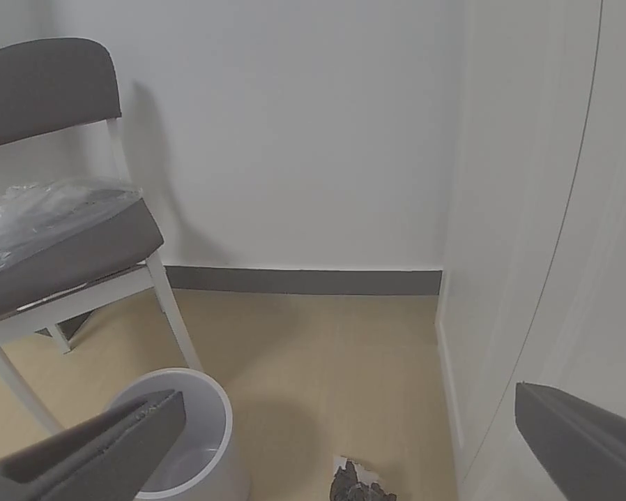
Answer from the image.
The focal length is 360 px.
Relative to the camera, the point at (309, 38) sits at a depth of 71.2 cm.
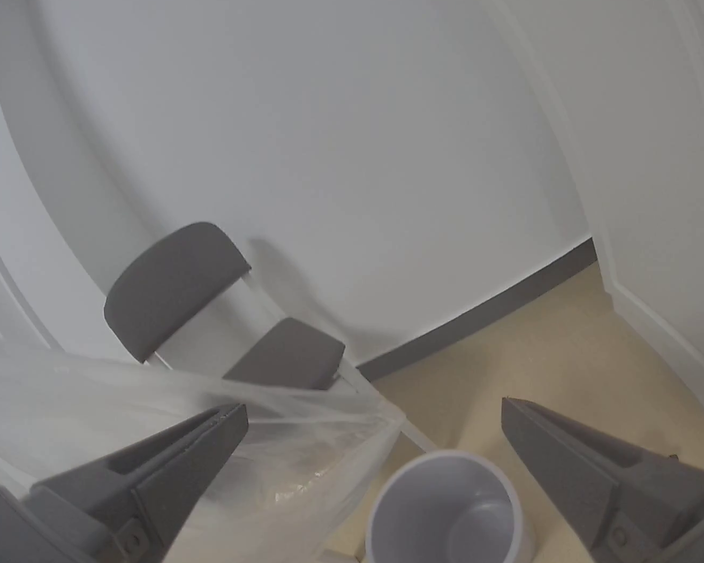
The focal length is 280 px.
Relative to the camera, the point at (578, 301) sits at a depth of 64.0 cm.
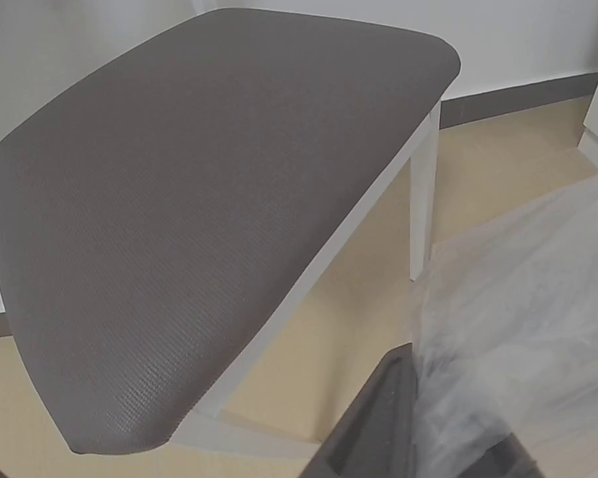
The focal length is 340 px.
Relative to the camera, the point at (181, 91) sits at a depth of 27.3 cm.
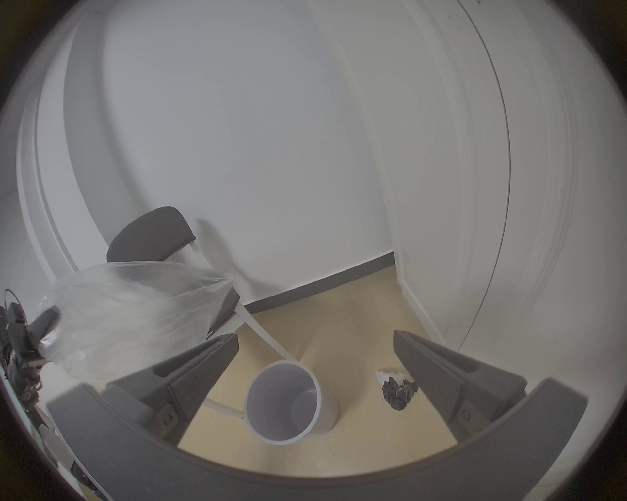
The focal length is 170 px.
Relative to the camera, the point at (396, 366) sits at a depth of 48.7 cm.
